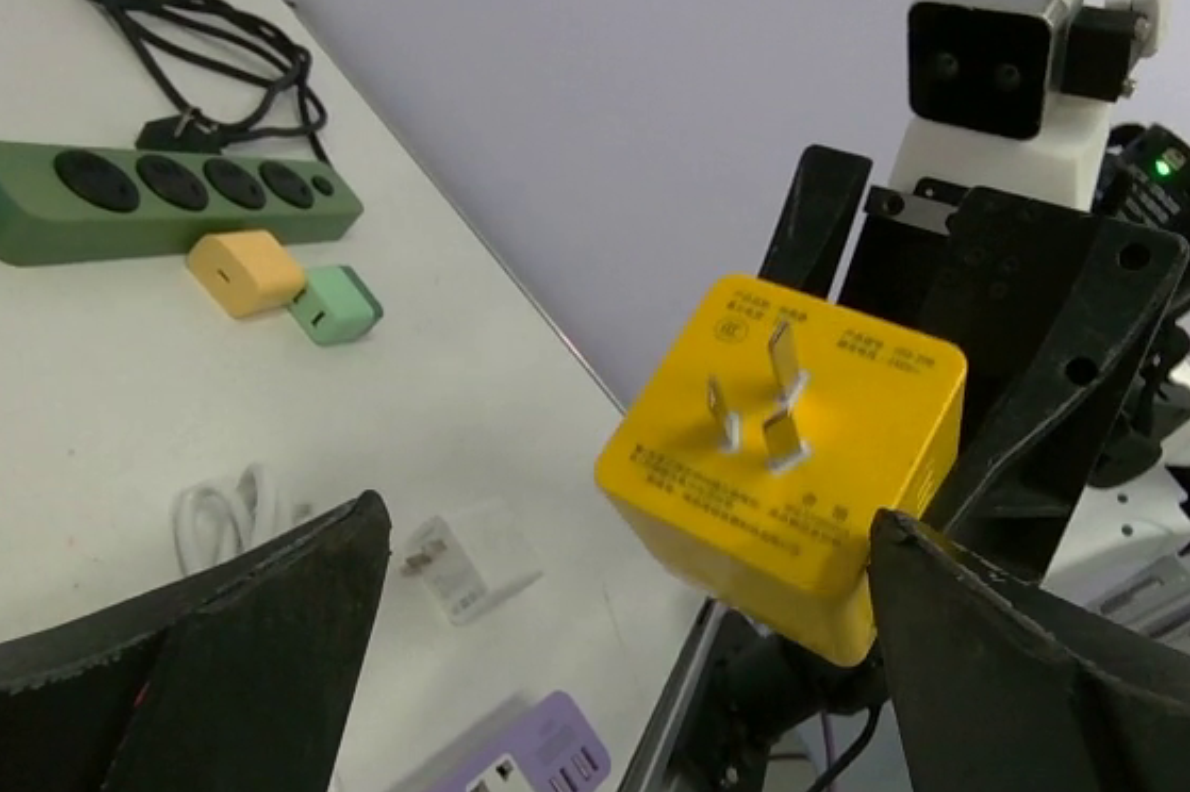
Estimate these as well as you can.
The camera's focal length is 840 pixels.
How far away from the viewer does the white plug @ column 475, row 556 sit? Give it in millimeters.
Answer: About 431 mm from the camera.
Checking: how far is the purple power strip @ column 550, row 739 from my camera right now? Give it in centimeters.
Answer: It's roughly 39.2 cm from the lens.
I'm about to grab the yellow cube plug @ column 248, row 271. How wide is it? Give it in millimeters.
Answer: That'd be about 46 mm.
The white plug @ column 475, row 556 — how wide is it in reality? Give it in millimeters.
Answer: That'd be about 62 mm.
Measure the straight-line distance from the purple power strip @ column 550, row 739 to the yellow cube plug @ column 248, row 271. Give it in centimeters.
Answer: Best guess: 28.6 cm.
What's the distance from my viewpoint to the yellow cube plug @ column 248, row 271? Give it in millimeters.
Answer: Roughly 436 mm from the viewpoint.
